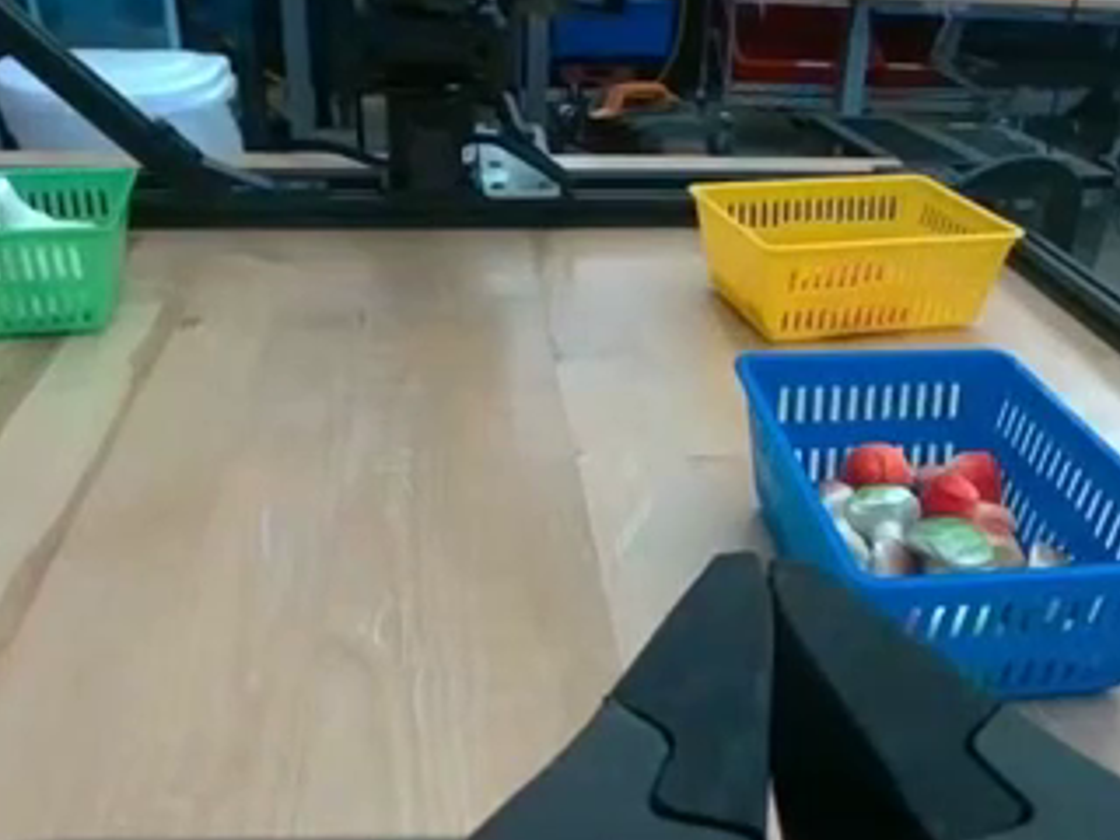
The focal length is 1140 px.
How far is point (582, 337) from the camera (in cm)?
58.6
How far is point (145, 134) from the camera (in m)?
0.689
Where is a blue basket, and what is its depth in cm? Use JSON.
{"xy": [1044, 631], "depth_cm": 32.5}
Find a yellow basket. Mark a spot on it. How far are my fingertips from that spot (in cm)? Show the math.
Where the fingertips would meet: at (767, 605), depth ≈ 10.9 cm
Yellow basket: at (866, 253), depth ≈ 57.0 cm
Forward = object depth - fingertip depth = 57.0 - 10.9 = 46.1 cm
Right of the fingertips ≈ 9.4 cm
Down from the fingertips ≈ -9.8 cm
Straight-line distance = sqrt(forward^2 + right^2 + down^2) = sqrt(46.1^2 + 9.4^2 + (-9.8)^2) = 48.1 cm
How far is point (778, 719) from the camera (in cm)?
8.8
